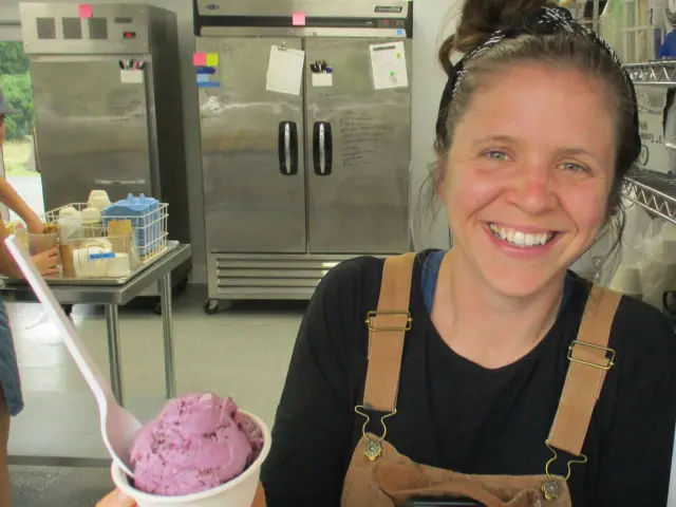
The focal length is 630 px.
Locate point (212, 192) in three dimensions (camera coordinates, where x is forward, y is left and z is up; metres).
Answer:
(4.21, 0.84, 0.41)

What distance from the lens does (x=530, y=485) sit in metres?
1.05

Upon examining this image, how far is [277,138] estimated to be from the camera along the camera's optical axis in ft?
13.4

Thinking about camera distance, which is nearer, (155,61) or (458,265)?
(458,265)

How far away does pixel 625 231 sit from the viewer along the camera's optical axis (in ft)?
8.07

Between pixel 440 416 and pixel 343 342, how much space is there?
0.70ft

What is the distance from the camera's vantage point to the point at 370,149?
4.10m

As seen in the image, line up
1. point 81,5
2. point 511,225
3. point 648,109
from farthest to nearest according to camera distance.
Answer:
point 81,5 > point 648,109 > point 511,225

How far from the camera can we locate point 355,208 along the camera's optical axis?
4.19 m

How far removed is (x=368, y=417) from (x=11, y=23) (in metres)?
4.77

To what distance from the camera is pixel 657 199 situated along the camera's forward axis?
1.30 metres

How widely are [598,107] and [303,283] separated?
342 cm

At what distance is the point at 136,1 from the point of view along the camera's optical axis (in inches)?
172

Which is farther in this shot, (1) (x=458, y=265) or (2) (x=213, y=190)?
(2) (x=213, y=190)

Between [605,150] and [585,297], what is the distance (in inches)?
11.5

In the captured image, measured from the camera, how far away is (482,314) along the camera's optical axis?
112cm

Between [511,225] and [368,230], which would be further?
[368,230]

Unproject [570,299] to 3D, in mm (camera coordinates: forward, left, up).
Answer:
(1148, -425, -84)

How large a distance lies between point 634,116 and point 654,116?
44.1 inches

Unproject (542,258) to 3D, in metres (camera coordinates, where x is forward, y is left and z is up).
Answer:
(1.00, -0.33, -0.01)

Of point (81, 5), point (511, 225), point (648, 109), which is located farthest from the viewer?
point (81, 5)

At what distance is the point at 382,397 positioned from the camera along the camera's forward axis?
3.56ft

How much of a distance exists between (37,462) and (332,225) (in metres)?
2.38
